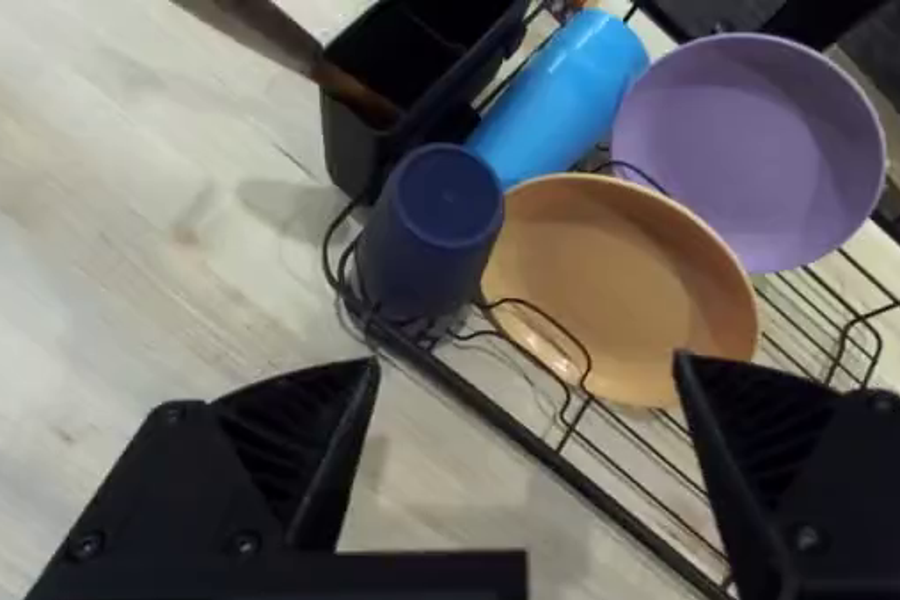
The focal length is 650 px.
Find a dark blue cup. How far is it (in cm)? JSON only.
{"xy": [430, 224], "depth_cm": 28.6}
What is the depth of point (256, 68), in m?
0.443
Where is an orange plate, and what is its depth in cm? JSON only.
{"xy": [625, 283], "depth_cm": 38.6}
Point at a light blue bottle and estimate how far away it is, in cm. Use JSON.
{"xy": [552, 89], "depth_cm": 41.5}
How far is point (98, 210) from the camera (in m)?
0.389
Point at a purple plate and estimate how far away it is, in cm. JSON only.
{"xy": [750, 123], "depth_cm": 42.8}
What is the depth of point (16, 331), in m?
0.360
